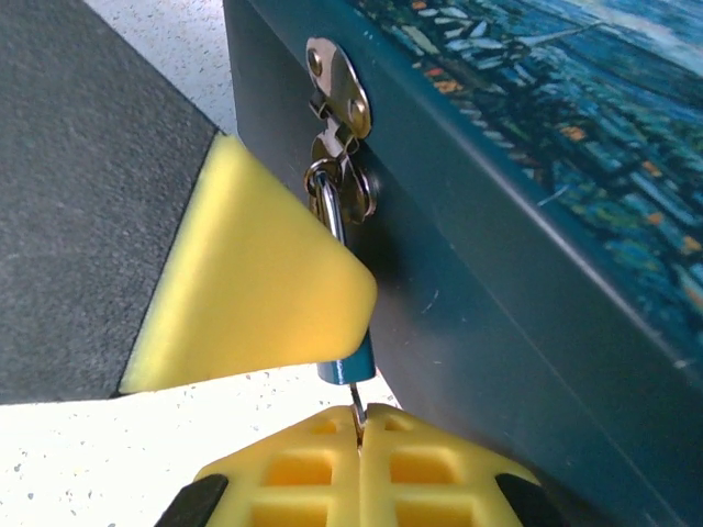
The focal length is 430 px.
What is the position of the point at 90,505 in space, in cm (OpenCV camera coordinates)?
(-11.2, 10.1, 18.1)

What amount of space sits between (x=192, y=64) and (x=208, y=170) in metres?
0.273

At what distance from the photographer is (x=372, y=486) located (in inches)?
2.37

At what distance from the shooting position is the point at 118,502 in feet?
0.584

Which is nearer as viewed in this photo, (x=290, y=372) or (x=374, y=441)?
(x=374, y=441)

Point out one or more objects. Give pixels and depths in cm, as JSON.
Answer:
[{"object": "key", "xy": [357, 405], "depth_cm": 8.7}]

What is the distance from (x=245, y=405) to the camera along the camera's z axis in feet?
0.584

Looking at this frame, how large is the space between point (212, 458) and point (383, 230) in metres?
0.136

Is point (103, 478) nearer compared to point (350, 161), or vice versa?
point (350, 161)

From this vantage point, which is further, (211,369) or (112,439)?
(112,439)

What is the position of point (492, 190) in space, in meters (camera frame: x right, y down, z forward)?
(0.017, -0.010, 0.053)

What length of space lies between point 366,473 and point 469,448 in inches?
0.73

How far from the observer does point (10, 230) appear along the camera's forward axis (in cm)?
4.3

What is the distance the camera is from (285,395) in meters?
0.175

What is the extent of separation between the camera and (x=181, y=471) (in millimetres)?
175

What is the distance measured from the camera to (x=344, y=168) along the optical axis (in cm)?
8.7

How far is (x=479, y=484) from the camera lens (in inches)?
2.38
